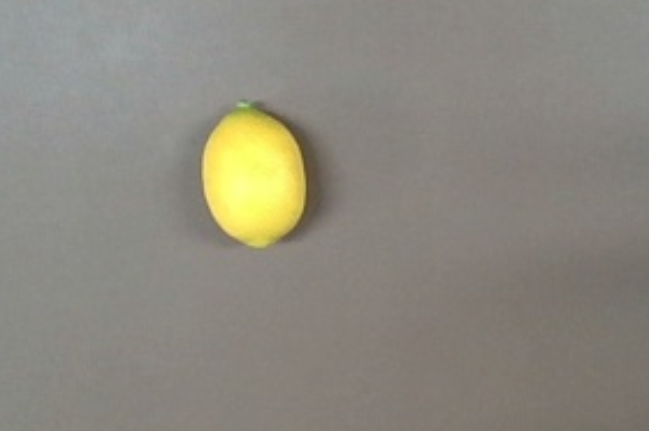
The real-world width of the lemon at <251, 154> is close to 62 mm.
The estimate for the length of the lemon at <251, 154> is 88 mm.
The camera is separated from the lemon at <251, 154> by 542 mm.
